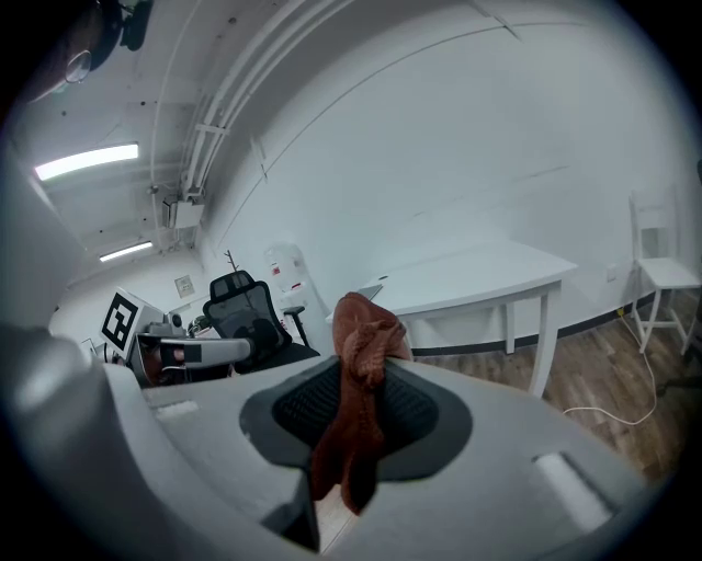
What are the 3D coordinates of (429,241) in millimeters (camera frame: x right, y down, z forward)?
(521, -241, 1044)

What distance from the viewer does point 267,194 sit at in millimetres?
1721

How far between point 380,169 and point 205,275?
577.5 cm

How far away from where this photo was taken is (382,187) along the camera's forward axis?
1094 mm

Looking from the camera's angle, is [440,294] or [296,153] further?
[296,153]

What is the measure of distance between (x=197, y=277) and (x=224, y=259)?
247.7 centimetres

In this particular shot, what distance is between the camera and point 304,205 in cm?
149.0

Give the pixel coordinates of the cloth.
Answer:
(357, 405)

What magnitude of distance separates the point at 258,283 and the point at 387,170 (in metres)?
1.38

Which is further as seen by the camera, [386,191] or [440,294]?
[386,191]

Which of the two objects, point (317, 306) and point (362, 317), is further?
point (317, 306)

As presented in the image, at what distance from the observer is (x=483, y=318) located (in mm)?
953

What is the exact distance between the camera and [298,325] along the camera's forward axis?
1.19 meters

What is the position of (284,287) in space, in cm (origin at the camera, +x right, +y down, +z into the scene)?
(-69.0, 10.7, 162.6)

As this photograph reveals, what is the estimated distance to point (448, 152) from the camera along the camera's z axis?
0.81m

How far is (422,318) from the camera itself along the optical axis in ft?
1.80

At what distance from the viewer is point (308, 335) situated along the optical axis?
1.56 meters

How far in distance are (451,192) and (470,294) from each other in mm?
767
